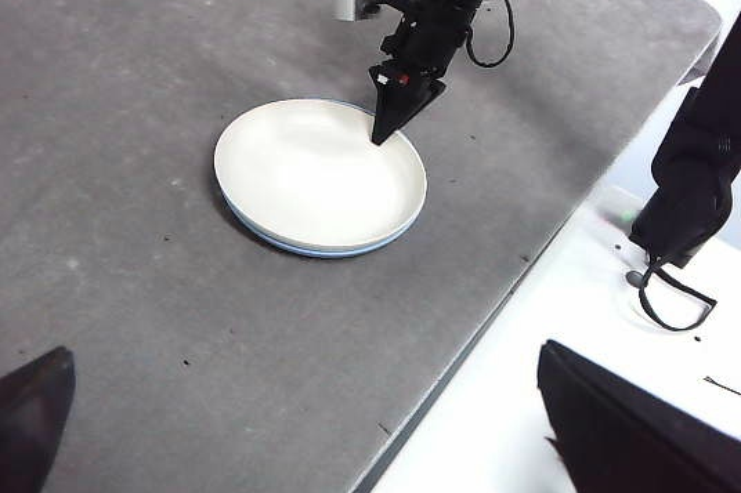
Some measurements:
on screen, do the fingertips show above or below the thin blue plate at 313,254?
below

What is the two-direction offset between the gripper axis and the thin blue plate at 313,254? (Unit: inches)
right 0.1 inches and down 6.3 inches

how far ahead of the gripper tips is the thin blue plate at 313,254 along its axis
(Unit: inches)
15.9 inches

